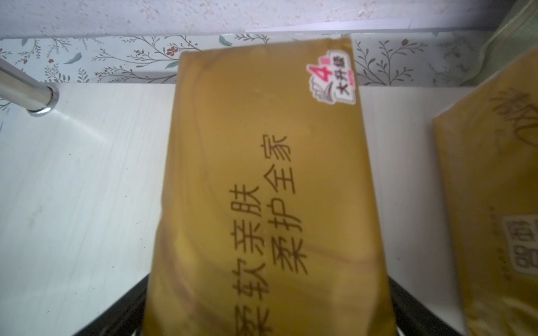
**Could you estimate how far the outer gold pack near (269, 261) is from the fingertips of the gripper? Answer in inches. A rough figure will do.**
2

